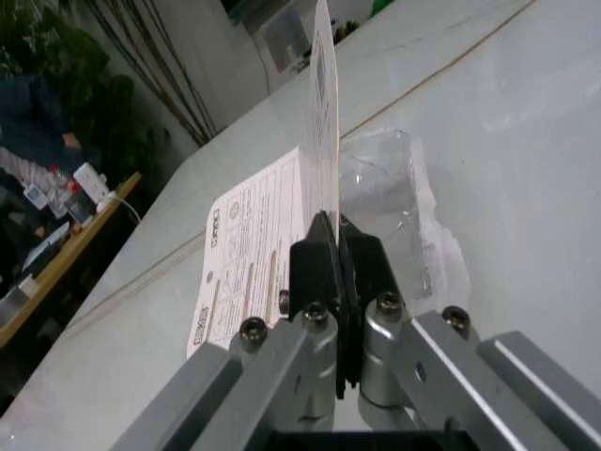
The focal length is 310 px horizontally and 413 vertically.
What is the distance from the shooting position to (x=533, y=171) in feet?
0.464

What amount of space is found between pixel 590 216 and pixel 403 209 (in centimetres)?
7.9

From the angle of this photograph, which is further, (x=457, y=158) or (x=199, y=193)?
(x=199, y=193)

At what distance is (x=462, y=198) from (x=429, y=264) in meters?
0.035

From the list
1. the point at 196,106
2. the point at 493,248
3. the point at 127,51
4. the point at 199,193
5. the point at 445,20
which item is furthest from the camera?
the point at 196,106

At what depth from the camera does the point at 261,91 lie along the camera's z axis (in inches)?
90.09

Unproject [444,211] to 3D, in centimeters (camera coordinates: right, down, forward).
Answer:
(7.6, -0.7, 15.7)

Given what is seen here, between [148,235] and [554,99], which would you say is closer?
[554,99]

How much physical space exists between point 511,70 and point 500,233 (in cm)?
11.5

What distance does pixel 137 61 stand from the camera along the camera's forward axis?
1.997 m

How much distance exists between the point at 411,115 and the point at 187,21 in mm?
2331

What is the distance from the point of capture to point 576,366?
3.60 inches

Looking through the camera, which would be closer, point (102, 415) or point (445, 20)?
point (102, 415)

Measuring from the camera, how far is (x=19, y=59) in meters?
2.002

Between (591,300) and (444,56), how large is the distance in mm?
216

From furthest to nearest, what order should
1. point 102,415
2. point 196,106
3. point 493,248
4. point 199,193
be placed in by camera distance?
1. point 196,106
2. point 199,193
3. point 102,415
4. point 493,248

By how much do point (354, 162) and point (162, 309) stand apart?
206 millimetres

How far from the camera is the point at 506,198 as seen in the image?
141mm

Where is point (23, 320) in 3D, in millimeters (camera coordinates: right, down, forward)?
(-888, 223, 979)

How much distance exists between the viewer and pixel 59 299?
1.086 m

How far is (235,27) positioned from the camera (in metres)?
2.108

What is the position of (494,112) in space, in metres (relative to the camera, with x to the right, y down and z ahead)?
(0.119, -0.053, 0.183)

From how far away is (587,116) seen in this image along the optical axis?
0.467 ft
